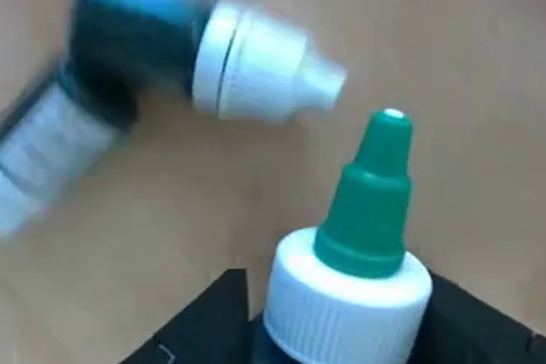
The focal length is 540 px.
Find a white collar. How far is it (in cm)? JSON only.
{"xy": [346, 309], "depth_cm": 8.0}
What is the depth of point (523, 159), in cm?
10.8
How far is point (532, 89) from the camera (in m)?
0.103
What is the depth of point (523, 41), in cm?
10.1
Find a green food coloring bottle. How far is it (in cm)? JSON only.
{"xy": [341, 266], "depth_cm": 8.4}
